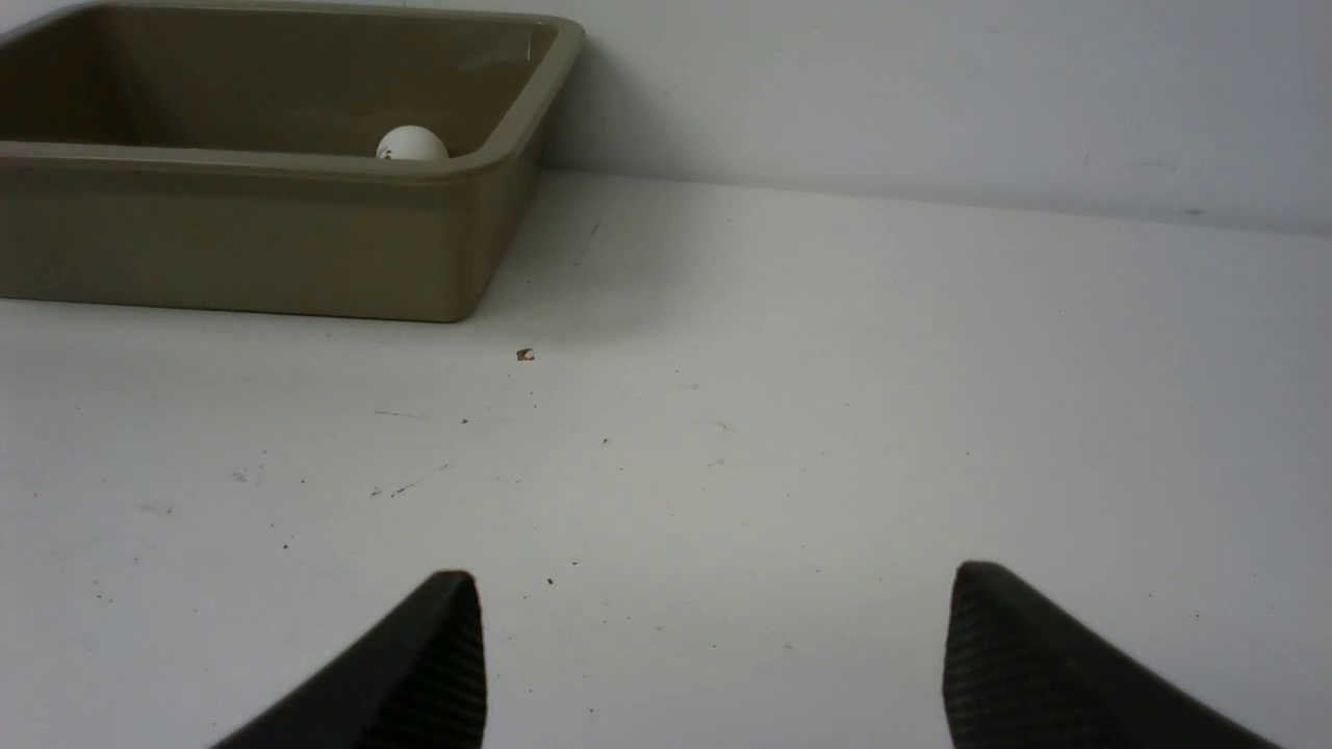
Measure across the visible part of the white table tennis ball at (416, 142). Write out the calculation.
Actual size ≈ 3.4 cm
Edges: (380, 142), (441, 142)
Size in pixels = 441 - 380 = 61 px
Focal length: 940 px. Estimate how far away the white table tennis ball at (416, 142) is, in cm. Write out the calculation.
Depth = focal length × actual size / size in pixels = 940 × 3.4 / 61 = 52.4 cm
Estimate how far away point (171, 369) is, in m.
0.416
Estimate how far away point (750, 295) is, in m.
0.475
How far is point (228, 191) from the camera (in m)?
0.393
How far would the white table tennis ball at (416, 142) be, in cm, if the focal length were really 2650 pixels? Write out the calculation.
Depth = focal length × actual size / size in pixels = 2650 × 3.4 / 61 = 147.7 cm
